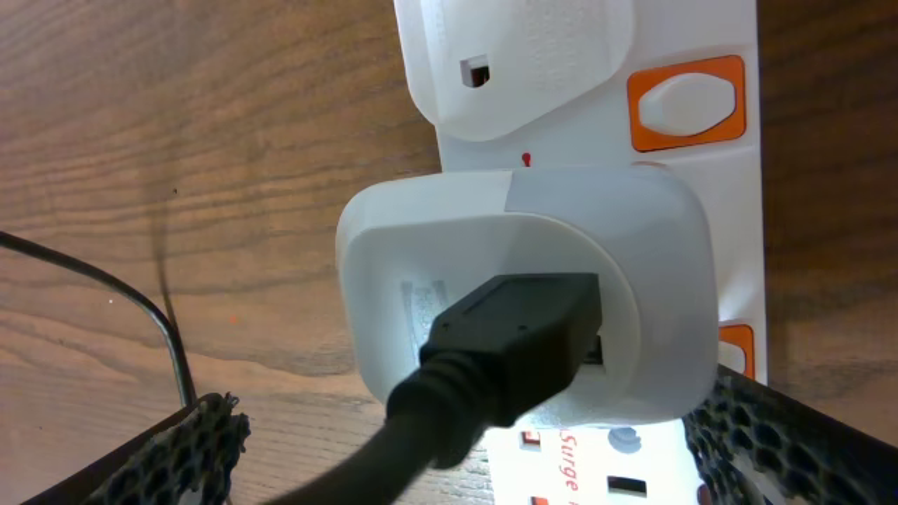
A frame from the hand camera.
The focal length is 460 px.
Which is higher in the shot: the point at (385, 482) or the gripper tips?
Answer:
The gripper tips.
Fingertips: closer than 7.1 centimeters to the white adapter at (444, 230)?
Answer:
Yes.
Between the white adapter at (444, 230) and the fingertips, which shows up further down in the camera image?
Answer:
The fingertips.
